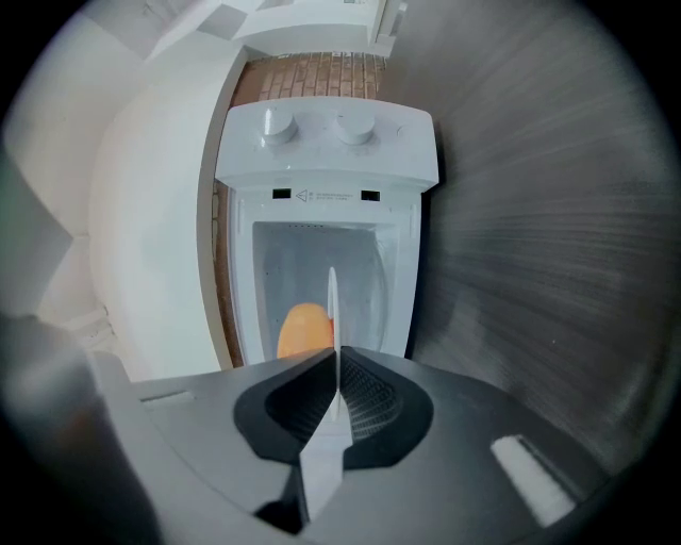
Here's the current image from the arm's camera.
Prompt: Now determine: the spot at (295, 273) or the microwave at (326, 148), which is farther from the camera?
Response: spot at (295, 273)

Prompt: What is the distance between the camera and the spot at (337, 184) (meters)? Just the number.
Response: 0.162

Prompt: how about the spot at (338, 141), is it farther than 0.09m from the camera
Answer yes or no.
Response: yes

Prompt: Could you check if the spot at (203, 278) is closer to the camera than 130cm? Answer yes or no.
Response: yes

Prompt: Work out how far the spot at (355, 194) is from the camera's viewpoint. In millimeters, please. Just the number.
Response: 170

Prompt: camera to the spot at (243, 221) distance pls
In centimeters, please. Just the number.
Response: 17.0

